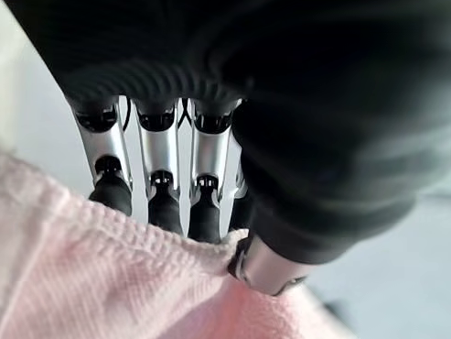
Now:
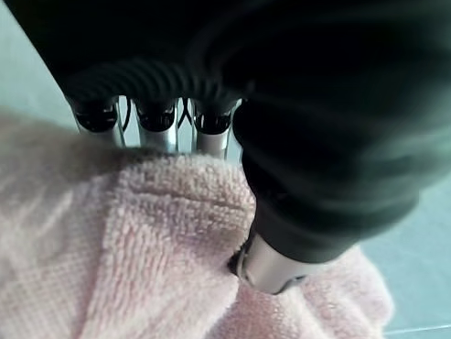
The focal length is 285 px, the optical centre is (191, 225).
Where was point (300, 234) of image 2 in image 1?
on the gripper
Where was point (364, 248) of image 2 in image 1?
[334, 294]
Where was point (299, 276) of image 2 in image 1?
on the gripper
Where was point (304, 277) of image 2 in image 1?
on the gripper
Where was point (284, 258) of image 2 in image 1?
on the gripper
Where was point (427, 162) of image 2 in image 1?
on the gripper
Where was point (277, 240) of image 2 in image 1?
on the gripper
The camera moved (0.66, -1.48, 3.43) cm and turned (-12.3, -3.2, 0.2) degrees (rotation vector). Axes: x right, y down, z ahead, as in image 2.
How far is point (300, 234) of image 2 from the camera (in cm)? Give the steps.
Same point in image 1: it moves with the camera, so can't triangulate
Depth by eye ≈ 7.3 cm
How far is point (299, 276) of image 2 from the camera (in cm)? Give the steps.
Same point in image 1: it moves with the camera, so can't triangulate
Depth by eye ≈ 9.8 cm
